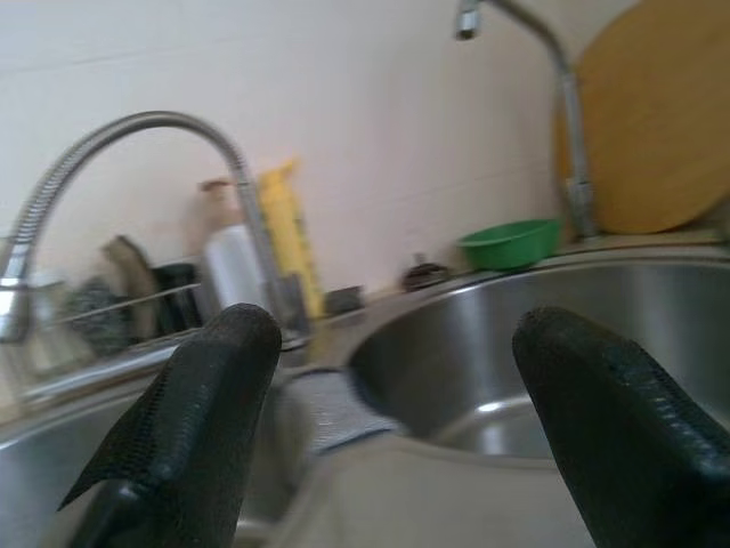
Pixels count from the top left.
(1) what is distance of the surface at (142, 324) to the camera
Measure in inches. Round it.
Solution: 19 in
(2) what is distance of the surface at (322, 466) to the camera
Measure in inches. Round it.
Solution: 10 in
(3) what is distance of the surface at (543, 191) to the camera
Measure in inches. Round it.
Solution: 28 in
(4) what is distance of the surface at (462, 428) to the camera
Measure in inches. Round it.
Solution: 21 in
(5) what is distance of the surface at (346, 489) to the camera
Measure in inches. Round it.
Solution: 9 in
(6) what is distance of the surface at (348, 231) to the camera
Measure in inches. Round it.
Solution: 24 in
